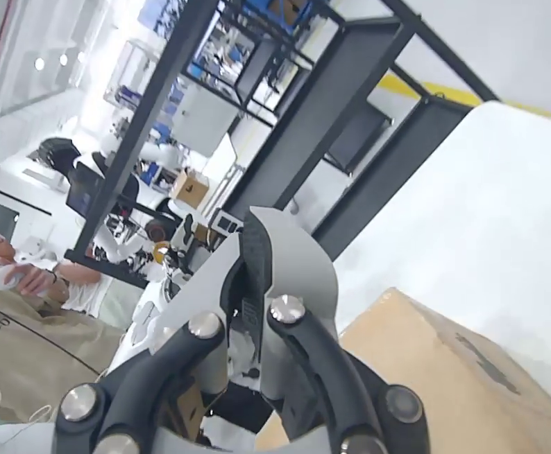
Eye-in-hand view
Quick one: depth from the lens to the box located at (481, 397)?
20.2 cm
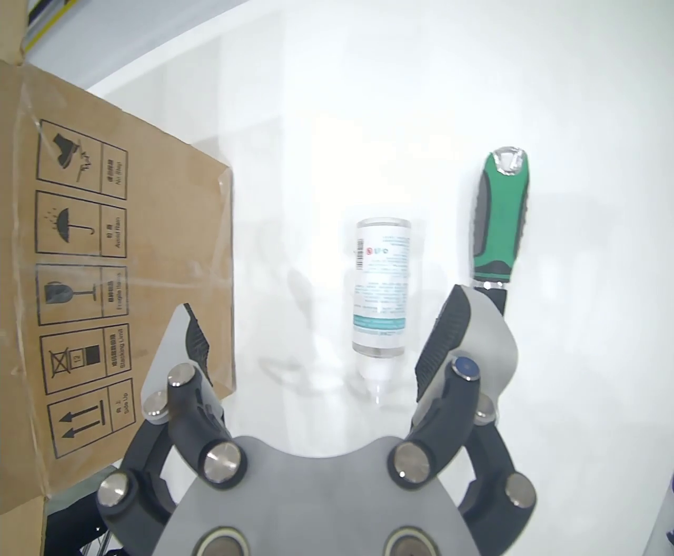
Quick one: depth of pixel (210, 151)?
26.7 cm
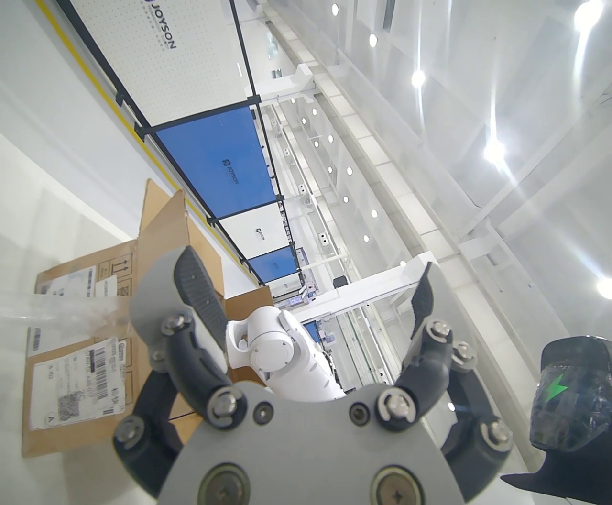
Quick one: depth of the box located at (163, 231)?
27.0 cm
